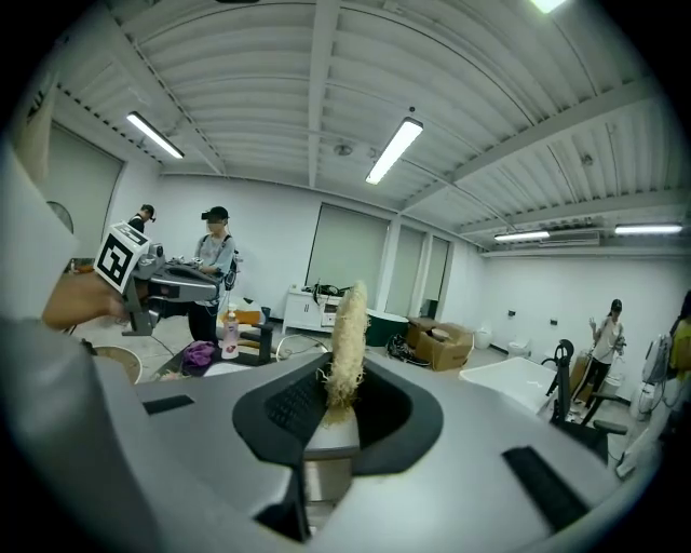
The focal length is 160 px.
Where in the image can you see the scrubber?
[348, 336]

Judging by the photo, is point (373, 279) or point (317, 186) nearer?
point (317, 186)

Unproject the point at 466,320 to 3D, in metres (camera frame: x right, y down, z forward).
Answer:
(3.371, 1.322, 3.964)

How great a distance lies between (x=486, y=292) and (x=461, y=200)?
2.98 meters

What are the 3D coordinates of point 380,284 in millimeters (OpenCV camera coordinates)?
(670, 223, 3442)

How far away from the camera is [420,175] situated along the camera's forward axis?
217.0cm

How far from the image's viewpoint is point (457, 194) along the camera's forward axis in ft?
7.75

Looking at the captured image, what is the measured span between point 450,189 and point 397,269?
196.3 cm

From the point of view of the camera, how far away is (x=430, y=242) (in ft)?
12.00

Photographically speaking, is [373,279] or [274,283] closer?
[274,283]

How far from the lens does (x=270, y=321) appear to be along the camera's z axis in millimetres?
2888

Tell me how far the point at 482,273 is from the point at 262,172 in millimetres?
6129

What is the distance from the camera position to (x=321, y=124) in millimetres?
1466

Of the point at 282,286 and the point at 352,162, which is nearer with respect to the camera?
the point at 352,162

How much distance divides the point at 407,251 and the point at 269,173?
3.37 metres

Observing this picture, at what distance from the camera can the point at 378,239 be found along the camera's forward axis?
11.479 ft

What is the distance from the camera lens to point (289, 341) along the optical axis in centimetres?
225.4

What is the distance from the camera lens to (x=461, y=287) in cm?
386.8
